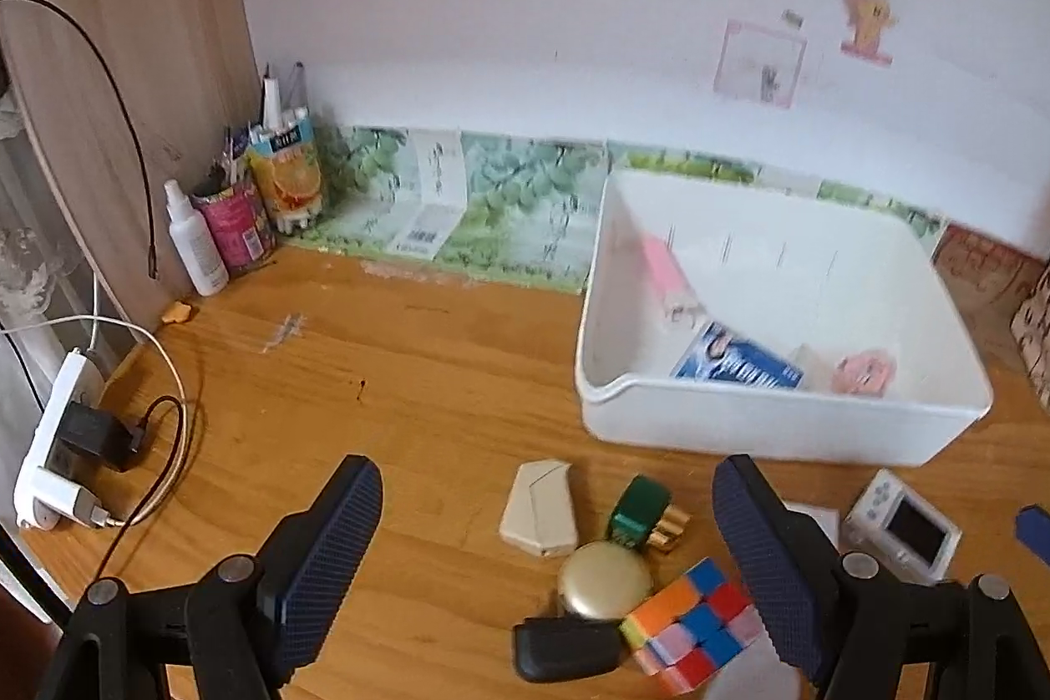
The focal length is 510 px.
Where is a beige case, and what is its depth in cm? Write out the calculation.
Position in the image: (541, 508)
Edge pixels: (503, 513), (573, 505)
Span in pixels = sqrt((573 - 503)^2 + (513 - 505)^2) = 70 px
Actual span: about 4.3 cm
Depth = focal length * actual span / span in pixels = 510 * 4.3 / 70 = 31.3 cm
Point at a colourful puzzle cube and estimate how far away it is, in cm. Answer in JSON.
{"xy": [687, 633], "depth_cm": 21.2}
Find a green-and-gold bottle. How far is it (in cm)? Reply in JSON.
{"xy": [646, 516], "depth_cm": 27.9}
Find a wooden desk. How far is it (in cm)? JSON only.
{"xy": [416, 403], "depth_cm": 38.5}
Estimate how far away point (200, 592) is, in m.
0.061
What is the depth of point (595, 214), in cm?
52.9
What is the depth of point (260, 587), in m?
0.066
